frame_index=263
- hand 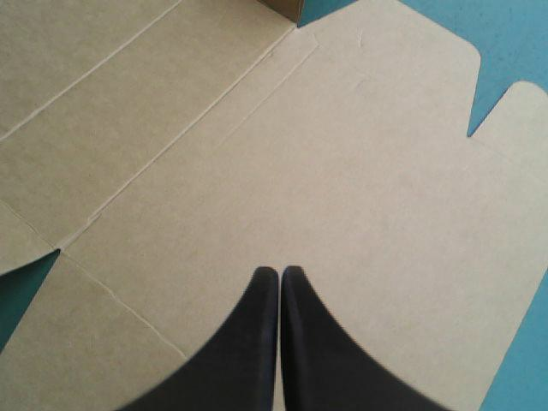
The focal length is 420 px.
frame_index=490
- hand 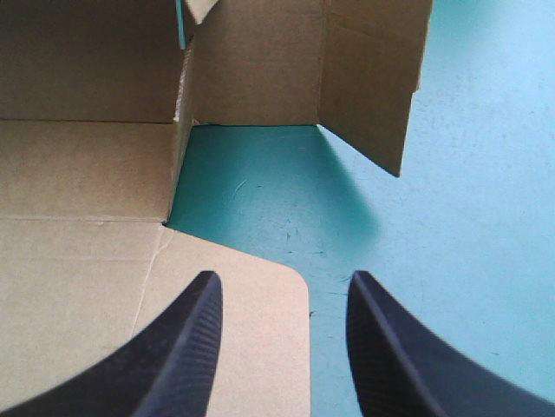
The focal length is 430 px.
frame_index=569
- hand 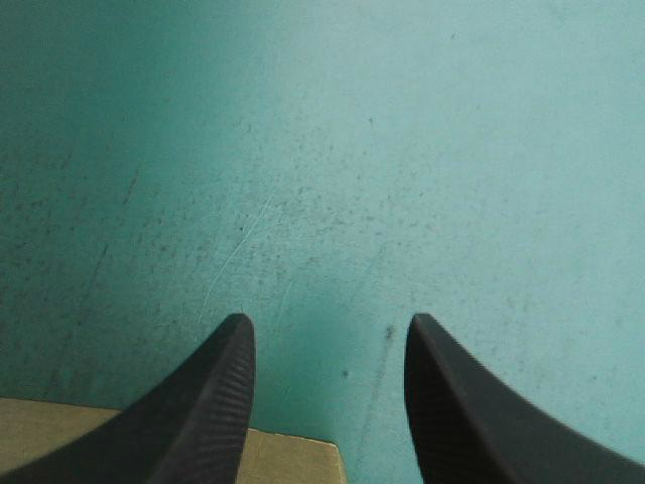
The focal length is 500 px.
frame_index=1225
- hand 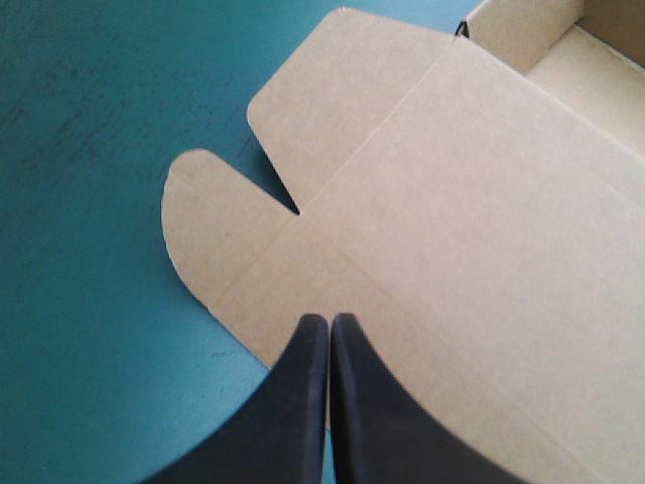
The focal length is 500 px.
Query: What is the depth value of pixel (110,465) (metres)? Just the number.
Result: 0.329
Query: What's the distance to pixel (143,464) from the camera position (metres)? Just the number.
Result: 0.330
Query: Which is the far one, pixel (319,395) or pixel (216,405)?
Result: pixel (216,405)
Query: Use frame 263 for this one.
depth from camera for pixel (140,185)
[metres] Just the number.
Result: 0.314
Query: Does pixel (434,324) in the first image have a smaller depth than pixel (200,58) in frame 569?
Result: yes
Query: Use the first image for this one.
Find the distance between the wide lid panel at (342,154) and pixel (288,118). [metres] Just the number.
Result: 0.054
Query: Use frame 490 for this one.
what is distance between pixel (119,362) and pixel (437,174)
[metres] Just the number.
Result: 0.287
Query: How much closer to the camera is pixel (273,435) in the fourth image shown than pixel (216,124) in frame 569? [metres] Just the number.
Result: 0.268
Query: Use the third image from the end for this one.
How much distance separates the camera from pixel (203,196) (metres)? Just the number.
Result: 0.305
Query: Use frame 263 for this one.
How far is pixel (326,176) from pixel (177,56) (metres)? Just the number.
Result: 0.165
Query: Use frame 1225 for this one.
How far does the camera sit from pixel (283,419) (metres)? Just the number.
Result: 0.075
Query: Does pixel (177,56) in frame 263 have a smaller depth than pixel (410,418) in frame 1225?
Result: no
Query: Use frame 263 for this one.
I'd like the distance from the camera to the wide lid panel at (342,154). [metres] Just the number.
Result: 0.341
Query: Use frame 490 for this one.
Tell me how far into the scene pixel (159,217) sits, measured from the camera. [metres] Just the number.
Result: 0.293
